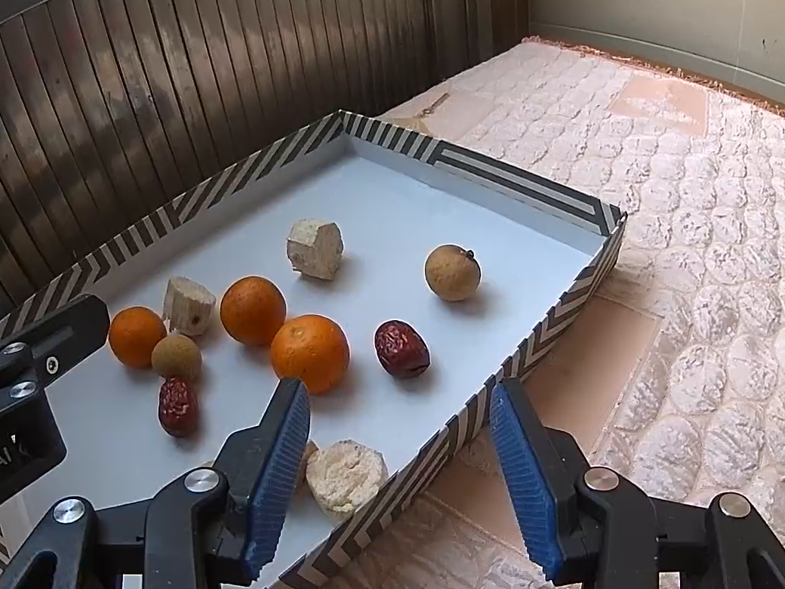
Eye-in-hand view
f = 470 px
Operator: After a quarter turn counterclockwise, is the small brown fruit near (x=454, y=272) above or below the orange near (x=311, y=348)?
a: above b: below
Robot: a: above
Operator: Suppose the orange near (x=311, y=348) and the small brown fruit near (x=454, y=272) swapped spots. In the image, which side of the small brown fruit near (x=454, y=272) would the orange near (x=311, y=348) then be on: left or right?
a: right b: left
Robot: a: right
